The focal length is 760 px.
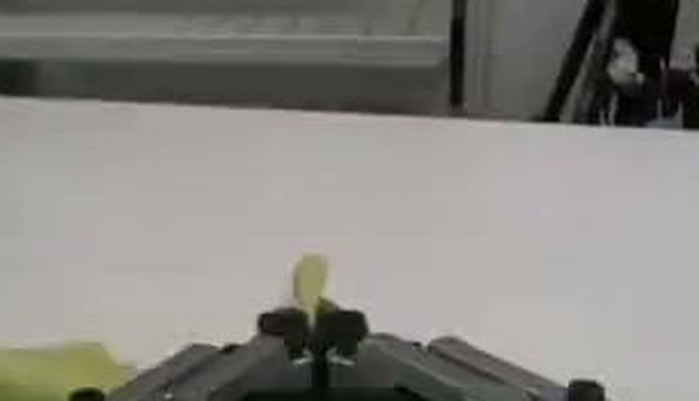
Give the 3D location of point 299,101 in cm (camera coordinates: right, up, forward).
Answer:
(-9.8, 18.8, 143.8)

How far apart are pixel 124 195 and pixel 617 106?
2.524 feet

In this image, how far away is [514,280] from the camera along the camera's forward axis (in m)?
0.375

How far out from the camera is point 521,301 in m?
0.359

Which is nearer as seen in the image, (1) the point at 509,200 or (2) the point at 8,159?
(1) the point at 509,200

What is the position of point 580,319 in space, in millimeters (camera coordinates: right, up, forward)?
(101, -52, 345)

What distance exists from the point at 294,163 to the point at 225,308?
168mm

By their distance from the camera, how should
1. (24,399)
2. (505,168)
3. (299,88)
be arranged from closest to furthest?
(24,399), (505,168), (299,88)

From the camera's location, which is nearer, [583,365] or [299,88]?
[583,365]

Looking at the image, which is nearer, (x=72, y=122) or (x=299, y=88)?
(x=72, y=122)

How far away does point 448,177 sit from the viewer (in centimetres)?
48.1

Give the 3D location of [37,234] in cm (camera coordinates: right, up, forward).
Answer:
(-18.0, -2.0, 42.7)

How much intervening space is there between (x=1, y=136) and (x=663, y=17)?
2.558 feet

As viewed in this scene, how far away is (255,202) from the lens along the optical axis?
45.8 centimetres

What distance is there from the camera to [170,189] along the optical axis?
47.8 cm

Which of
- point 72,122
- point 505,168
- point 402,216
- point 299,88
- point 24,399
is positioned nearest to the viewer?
point 24,399

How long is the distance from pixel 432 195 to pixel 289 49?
63.3 centimetres

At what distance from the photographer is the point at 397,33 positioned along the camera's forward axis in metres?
1.062

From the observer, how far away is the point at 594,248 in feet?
1.314

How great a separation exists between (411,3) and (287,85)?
329 mm

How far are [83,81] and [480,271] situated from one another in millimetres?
1309

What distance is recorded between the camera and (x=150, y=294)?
37.0 centimetres

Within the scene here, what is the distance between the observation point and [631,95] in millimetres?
1014
